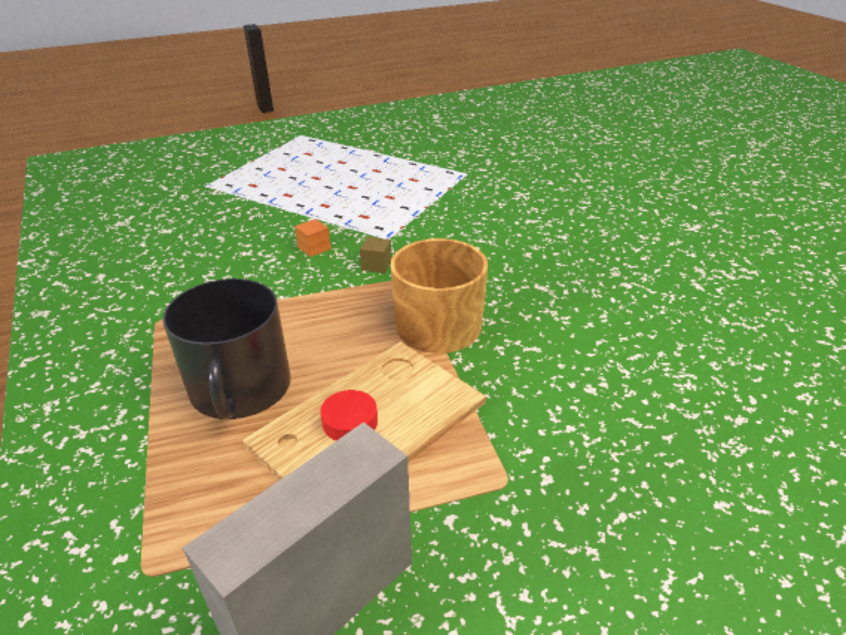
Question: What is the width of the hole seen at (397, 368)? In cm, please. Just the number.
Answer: 2.9

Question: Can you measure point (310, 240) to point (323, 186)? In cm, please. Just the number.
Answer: 18.2

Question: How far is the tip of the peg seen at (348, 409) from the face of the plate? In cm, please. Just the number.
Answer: 1.5

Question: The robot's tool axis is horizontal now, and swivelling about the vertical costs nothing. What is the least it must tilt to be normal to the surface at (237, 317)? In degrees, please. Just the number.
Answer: 0

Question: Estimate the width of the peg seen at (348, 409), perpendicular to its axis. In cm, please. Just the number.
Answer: 4.5

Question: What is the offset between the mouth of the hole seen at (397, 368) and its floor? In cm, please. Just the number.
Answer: 0.4

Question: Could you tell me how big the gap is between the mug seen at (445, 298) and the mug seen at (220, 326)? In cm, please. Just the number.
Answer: 10.6

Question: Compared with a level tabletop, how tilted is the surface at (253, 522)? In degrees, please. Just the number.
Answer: 0

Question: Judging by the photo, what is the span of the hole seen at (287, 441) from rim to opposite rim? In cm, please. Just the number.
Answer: 1.5

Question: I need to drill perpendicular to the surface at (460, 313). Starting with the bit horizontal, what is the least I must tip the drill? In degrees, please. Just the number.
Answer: 2

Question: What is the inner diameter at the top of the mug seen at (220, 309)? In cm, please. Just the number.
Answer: 8.5

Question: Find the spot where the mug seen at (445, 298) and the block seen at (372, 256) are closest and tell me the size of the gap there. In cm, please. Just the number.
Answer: 5.3

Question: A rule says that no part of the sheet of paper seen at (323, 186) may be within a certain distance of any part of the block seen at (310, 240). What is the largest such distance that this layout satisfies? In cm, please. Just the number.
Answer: 4.0

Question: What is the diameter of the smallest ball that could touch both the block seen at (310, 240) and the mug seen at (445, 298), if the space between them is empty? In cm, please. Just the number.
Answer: 13.7

